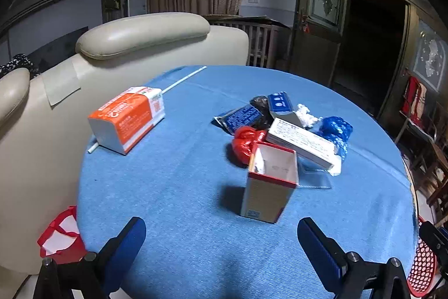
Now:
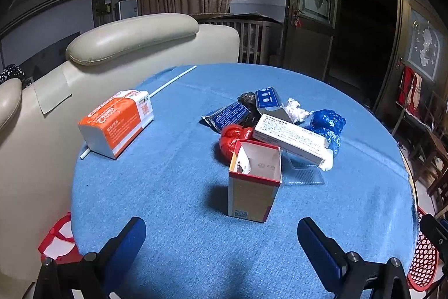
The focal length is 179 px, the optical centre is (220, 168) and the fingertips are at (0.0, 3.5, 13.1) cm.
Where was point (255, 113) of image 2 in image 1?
[267, 116]
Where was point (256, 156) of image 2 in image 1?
[271, 158]
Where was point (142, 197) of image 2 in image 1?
[153, 194]
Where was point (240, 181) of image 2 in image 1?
[259, 182]
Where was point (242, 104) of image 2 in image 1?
[254, 107]
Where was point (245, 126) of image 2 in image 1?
[258, 129]
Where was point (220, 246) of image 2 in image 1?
[232, 245]
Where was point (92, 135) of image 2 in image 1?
[102, 129]
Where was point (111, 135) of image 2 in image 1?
[122, 130]
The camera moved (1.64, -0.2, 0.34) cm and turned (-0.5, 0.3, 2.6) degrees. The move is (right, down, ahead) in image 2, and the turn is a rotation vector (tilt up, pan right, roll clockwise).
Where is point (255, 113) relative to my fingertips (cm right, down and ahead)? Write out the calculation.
Same point in image 1: (267, 116)
Lens distortion: small
Corrected for the turn = (267, 116) rotated by (0.5, -0.3, -2.6) degrees = (264, 112)
Disparity in x = 264 − 255 = 9 px, too small to triangulate
Depth by eye ≈ 28.4 cm
Right of the camera ≈ 5.8 cm
Down from the camera ≈ -9.1 cm
Offset = (right, down, depth) − fingertips = (5.8, -9.1, 28.4) − (0.0, 3.5, 13.1) = (5.8, -12.6, 15.3) cm
Between the fingers? no
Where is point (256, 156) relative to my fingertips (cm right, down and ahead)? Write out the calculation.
Same point in image 1: (271, 158)
Lens distortion: too large to triangulate
Depth by eye ≈ 18.8 cm
Right of the camera = (x − centre x) × depth / focal length = (256 − 220) × 18.8 / 179 = 3.8 cm
Down from the camera = (y − centre y) × depth / focal length = (156 − 168) × 18.8 / 179 = -1.3 cm
Offset = (right, down, depth) − fingertips = (3.8, -1.3, 18.8) − (0.0, 3.5, 13.1) = (3.8, -4.8, 5.7) cm
Between the fingers? no
